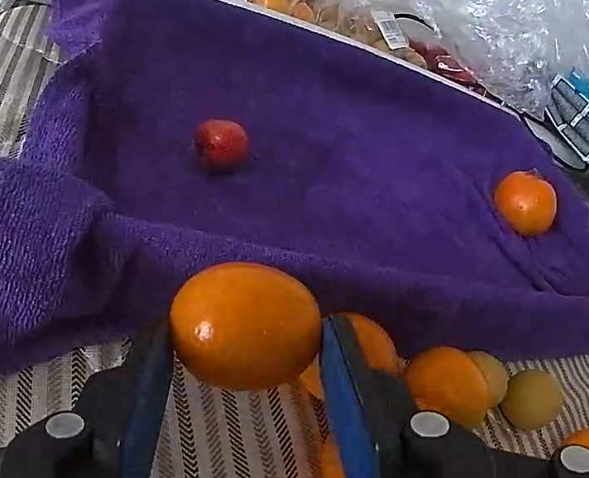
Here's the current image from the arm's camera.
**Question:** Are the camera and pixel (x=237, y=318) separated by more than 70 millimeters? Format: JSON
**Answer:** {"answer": true}

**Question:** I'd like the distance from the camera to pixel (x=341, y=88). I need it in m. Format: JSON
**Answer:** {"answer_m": 0.327}

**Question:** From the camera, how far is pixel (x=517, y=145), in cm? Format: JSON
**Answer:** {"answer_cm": 37.9}

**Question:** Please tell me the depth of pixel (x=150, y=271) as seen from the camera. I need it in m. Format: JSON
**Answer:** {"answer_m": 0.138}

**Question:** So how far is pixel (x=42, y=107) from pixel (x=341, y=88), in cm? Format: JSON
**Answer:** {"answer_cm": 21.8}

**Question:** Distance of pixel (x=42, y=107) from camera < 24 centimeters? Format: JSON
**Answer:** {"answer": true}

